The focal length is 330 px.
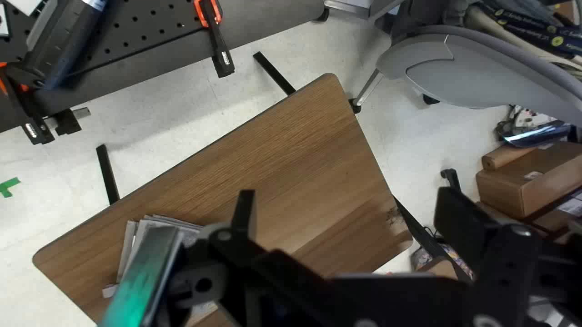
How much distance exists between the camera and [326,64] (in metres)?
1.355

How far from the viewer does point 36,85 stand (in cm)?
43.7

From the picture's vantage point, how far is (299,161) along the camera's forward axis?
0.647 meters

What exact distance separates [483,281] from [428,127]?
1.623 metres

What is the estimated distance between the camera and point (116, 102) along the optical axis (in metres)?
1.154

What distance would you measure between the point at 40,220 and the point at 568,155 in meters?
2.246

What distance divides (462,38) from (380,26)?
789mm

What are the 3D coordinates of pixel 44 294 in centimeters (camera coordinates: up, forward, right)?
(-48.5, 124.7, -92.4)

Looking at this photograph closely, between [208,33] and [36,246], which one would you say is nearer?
[208,33]

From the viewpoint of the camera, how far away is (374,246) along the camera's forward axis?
0.749 meters

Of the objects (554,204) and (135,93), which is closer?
(135,93)

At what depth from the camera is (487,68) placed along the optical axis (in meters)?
0.613

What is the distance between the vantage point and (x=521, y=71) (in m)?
0.553

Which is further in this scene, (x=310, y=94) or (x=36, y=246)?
(x=36, y=246)

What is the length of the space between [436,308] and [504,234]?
5.0cm

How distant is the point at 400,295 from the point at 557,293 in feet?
0.220

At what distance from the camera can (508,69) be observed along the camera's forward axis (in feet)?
1.882

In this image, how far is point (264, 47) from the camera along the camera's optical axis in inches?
50.13

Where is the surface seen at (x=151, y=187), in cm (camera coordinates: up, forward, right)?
(-3.9, 58.8, -24.9)

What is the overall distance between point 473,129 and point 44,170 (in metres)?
1.824

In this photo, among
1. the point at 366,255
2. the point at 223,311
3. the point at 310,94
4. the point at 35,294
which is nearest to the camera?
the point at 223,311

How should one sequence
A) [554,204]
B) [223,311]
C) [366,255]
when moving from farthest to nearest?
[554,204], [366,255], [223,311]

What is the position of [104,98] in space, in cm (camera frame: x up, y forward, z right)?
(22.7, 114.1, -64.1)
